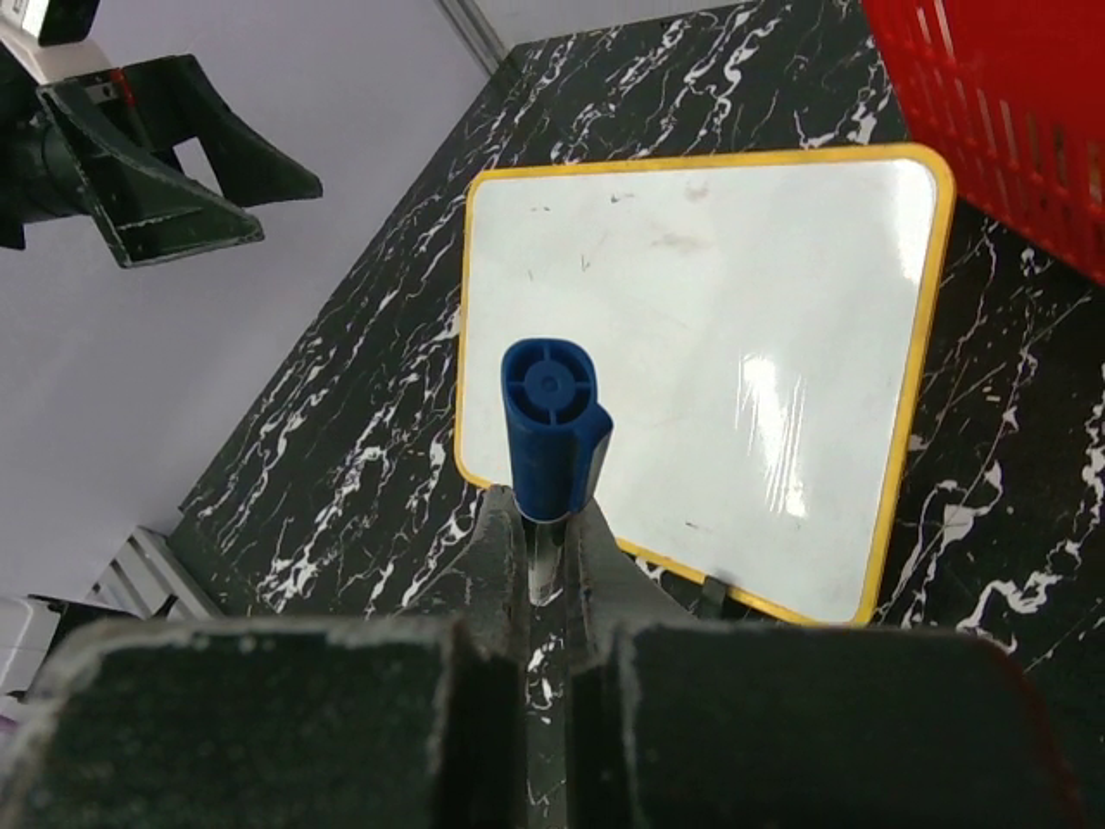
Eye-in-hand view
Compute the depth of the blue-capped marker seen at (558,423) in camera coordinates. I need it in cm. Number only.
9.8
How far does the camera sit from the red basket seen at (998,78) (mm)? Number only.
293
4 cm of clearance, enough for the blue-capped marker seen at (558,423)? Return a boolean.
true
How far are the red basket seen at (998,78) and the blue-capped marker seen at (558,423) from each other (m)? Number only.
0.313
